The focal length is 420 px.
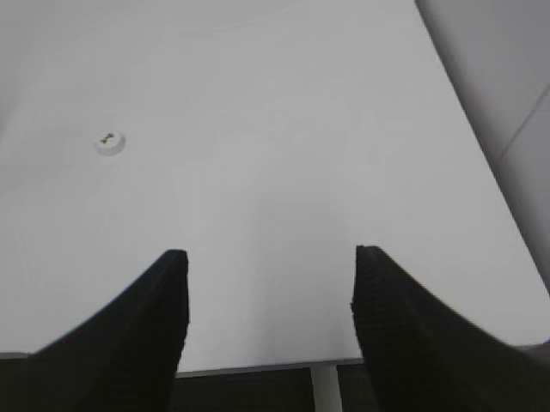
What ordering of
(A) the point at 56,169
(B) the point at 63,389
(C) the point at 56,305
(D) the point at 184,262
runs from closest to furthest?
(B) the point at 63,389 → (D) the point at 184,262 → (C) the point at 56,305 → (A) the point at 56,169

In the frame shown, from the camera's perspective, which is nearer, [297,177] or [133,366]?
[133,366]

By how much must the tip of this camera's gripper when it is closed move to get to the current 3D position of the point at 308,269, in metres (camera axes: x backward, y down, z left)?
(-0.252, 0.045, -0.029)

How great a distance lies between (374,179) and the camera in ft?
1.415

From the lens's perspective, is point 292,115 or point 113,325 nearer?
point 113,325

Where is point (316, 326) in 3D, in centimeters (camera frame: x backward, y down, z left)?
(-34.5, 11.1, -3.2)

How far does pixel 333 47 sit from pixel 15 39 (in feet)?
1.301

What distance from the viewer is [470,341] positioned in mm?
74

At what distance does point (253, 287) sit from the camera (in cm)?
36.2

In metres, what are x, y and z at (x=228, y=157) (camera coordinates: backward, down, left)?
(-0.440, -0.035, 0.051)

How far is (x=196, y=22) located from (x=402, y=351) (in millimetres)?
561

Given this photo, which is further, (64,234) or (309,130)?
(309,130)

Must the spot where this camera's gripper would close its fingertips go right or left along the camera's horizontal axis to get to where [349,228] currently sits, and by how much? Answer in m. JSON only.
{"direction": "right", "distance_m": 0.069}

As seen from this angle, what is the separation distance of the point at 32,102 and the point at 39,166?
95 mm

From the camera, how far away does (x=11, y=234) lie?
0.379m

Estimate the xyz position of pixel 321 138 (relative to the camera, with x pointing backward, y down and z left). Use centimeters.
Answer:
(-46.1, -5.7, -4.9)

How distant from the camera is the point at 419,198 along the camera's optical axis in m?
0.419

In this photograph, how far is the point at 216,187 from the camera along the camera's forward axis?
0.419 metres

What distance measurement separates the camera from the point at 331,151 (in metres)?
0.451

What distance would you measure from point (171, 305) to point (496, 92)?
0.481 meters

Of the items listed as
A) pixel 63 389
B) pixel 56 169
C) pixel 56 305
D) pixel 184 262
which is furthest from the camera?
pixel 56 169

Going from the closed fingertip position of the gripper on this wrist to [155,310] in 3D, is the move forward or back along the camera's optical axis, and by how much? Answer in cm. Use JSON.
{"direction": "back", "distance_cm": 3.2}

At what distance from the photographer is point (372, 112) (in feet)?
1.600

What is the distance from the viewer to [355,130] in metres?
0.470

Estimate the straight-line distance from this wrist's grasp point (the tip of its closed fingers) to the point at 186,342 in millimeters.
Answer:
244

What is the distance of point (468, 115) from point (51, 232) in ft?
1.588

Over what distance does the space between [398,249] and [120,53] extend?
40.0 centimetres
